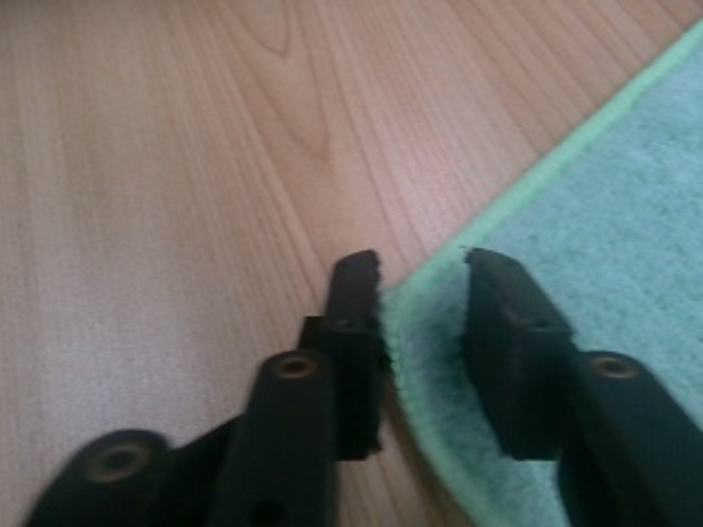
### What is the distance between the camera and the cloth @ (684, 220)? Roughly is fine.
It's about 12 centimetres away.

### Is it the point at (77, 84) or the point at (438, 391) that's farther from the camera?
The point at (77, 84) is more distant.

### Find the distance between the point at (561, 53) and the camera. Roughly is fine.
The depth is 14 centimetres.

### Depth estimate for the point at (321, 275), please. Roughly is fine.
Looks like 12 centimetres.

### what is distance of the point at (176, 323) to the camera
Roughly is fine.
The point at (176, 323) sits about 12 centimetres away.

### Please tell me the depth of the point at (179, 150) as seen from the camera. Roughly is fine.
The point at (179, 150) sits about 14 centimetres away.

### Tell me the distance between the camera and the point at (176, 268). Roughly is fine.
About 12 centimetres from the camera.

